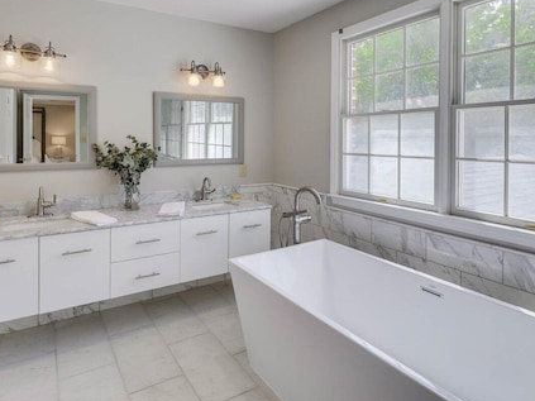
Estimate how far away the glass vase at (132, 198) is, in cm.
291.0
